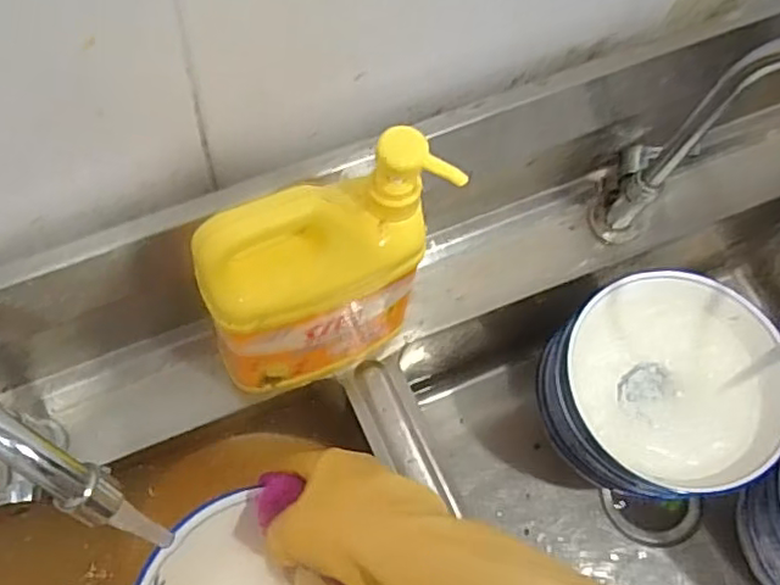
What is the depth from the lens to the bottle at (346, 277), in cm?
47.7
